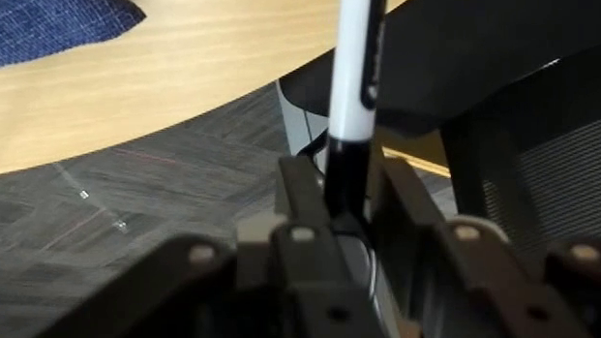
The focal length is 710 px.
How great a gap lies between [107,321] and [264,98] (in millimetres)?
2108

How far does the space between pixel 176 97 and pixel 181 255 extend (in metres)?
0.403

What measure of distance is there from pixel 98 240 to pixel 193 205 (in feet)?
1.614

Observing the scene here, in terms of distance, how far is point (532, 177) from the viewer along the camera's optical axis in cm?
123.5

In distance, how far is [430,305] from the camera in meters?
0.133

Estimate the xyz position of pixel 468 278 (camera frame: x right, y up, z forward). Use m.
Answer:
(0.026, -0.017, 0.116)

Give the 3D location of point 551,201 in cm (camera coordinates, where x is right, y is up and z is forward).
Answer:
(39.9, -5.1, 121.3)

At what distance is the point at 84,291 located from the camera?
3.650 meters

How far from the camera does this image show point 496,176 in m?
1.271

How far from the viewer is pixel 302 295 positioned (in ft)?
0.342

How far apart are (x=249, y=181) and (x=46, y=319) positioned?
173.8 cm

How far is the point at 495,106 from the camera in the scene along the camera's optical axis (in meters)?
1.290

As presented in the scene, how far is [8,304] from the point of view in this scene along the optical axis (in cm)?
351.3

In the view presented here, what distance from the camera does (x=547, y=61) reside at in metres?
1.196

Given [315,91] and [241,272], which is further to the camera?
[315,91]

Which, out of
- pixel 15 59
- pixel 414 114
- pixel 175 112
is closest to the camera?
pixel 15 59

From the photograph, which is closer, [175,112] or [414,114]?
[175,112]

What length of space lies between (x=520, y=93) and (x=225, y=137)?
128.3cm

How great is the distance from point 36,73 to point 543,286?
0.397 m

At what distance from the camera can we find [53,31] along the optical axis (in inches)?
14.58

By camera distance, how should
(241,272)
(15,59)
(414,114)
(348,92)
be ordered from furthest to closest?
(414,114), (15,59), (348,92), (241,272)

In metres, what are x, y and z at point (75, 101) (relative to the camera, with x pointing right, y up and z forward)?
(-0.159, 0.048, 0.484)
